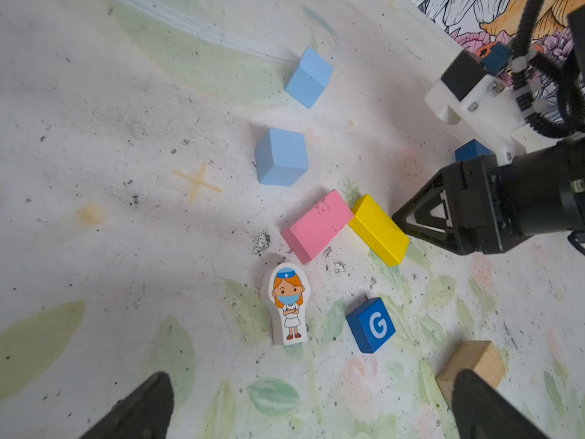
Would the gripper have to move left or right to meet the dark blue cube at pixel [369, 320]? Right.
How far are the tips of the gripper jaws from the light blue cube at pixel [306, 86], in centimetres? 23.9 cm.
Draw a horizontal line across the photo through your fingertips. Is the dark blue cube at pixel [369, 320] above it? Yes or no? Yes.
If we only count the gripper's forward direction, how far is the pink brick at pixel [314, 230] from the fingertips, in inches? 5.4 in.
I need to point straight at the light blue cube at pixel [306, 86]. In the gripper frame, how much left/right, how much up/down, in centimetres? 0.4 cm left, then 7.3 cm up.
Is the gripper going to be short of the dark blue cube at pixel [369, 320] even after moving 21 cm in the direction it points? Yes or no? No.
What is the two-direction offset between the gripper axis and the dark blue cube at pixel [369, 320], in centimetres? 4.5 cm right, then 7.6 cm down.
